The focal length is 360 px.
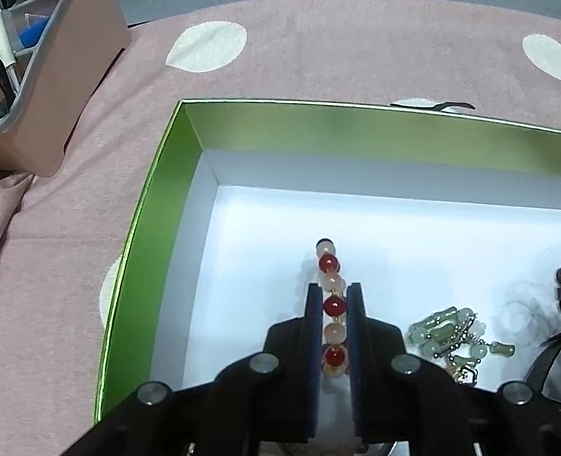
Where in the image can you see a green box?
(391, 122)

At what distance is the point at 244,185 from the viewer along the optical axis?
0.205m

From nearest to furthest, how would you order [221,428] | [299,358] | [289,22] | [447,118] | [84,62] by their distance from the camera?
[221,428] → [299,358] → [447,118] → [84,62] → [289,22]

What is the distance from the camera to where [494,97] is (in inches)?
8.93

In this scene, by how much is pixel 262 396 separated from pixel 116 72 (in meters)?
0.296

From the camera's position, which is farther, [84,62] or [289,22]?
[289,22]

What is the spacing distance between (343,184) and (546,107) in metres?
0.192

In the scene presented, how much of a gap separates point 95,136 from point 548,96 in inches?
14.39

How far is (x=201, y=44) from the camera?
0.893 feet

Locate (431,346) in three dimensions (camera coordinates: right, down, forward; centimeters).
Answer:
(6.9, 5.8, 15.4)

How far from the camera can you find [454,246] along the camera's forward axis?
0.597 ft

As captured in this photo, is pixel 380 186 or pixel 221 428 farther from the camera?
pixel 380 186

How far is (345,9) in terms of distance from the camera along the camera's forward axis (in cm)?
27.5

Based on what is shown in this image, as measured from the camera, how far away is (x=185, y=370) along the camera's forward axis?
0.169 meters

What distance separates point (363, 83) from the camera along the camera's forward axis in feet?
0.790

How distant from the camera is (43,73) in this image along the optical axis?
19.7cm

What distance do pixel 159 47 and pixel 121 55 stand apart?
0.041 metres

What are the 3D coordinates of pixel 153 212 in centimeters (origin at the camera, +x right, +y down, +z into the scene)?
(-5.0, -0.6, 13.8)
